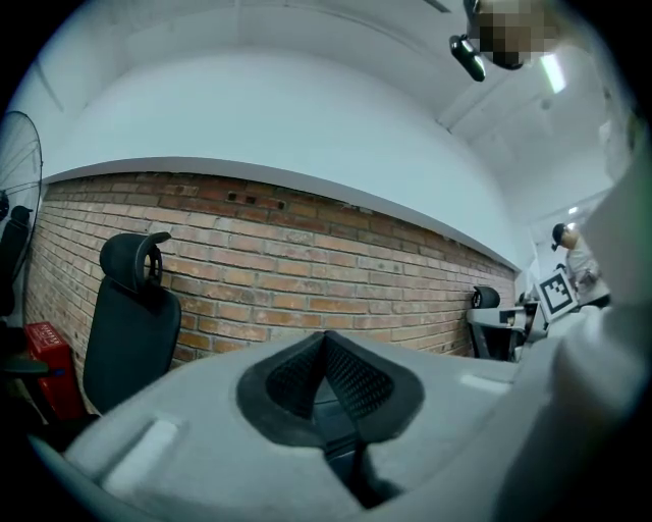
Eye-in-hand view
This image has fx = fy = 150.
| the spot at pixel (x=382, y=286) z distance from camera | 61.9 centimetres |
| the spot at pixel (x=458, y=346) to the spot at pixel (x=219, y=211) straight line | 144.8 centimetres |
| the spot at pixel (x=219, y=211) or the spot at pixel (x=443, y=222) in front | the spot at pixel (x=219, y=211) |
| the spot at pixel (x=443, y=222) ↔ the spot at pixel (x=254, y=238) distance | 83.7 centimetres |
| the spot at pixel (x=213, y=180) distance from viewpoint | 49.2 centimetres |
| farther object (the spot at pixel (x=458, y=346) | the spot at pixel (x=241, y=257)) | the spot at pixel (x=458, y=346) |
